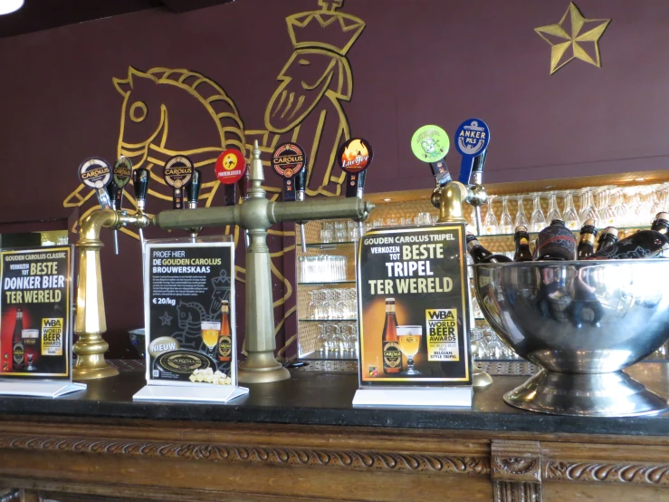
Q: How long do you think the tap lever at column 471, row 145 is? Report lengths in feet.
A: It's about 0.4 ft long.
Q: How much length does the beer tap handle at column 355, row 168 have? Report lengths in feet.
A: It's 0.6 ft long.
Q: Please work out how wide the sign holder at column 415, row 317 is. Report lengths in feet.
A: It's about 0.6 ft across.
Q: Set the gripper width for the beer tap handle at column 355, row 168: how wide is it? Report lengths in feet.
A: Around 0.2 ft, I'd say.
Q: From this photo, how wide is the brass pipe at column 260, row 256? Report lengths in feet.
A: Best guess: 1.3 ft.
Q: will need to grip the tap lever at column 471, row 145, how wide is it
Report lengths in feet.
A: 0.2 ft wide.
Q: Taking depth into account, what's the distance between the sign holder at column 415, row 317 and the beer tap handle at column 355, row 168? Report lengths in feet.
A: Close to 1.3 ft.
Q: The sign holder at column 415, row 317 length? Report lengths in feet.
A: 1.0 ft end to end.
